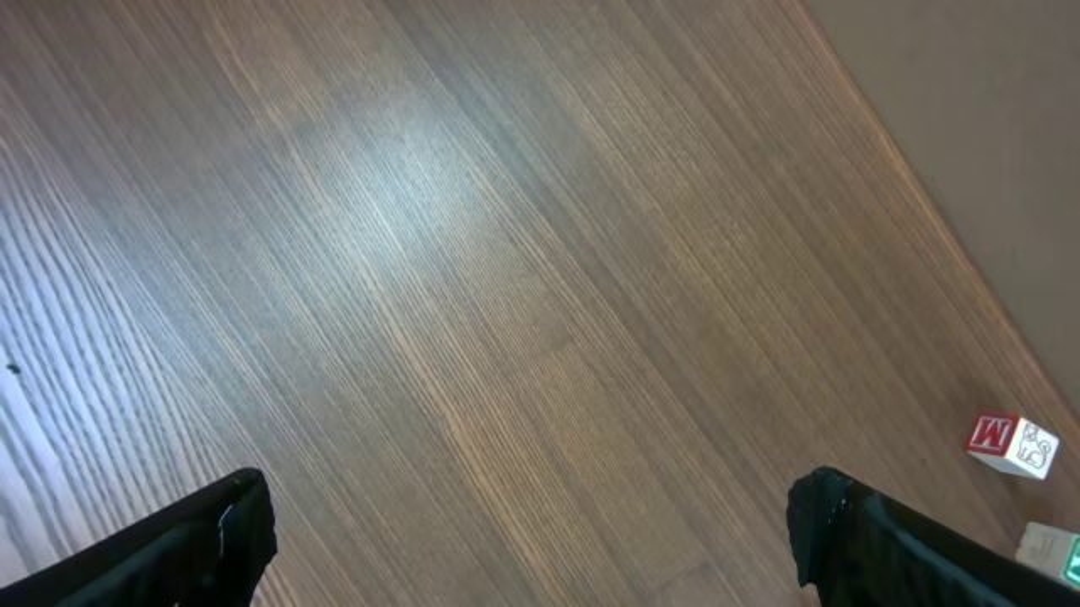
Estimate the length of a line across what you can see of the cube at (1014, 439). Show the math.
Real size ≈ 3.8 cm
Edge pixels: (1002, 471), (1023, 418)
Size in the image = √((1023 - 1002)² + (471 - 418)²) = 57 px
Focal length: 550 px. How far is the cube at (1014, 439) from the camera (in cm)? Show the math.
Depth = focal length × real size / size in the image = 550 × 3.8 / 57 = 36.7 cm
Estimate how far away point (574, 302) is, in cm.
35.8
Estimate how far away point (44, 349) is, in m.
0.317
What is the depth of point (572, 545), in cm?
33.8
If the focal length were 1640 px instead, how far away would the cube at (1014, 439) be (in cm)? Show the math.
Depth = focal length × real size / size in the image = 1640 × 3.8 / 57 = 109.3 cm
